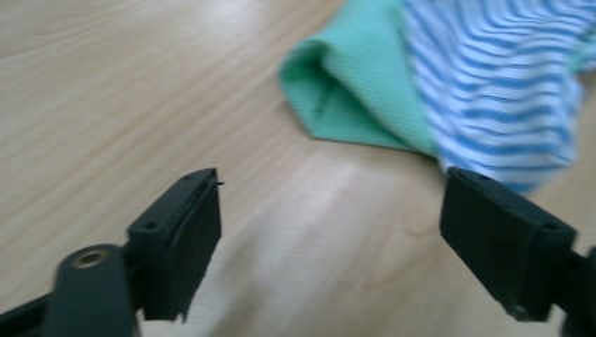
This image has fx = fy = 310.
Question: Straight-line distance, the cloth at x=436, y=77 to the spot at x=152, y=70, in centimeters? Return JSON.
Answer: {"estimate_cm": 15.8}

Question: From this vantage point, how far off is the cloth at x=436, y=77, in centimeters? Return JSON.
Answer: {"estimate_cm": 16.3}

Question: Please tell me whether the spot at x=474, y=301 or the spot at x=205, y=229 is farther from the camera. Return JSON.
Answer: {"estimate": "spot at x=474, y=301"}

Question: Between the spot at x=269, y=260 and the spot at x=315, y=127, what's closest to the camera? Return JSON.
Answer: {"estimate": "spot at x=269, y=260"}

Question: Which is farther from the spot the photo was taken from, the spot at x=152, y=70 or the spot at x=235, y=306? Return JSON.
Answer: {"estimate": "spot at x=152, y=70"}

Question: Estimate the camera's range to the spot at x=391, y=204. Give it in centimeters. Return JSON.
Answer: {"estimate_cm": 13.6}

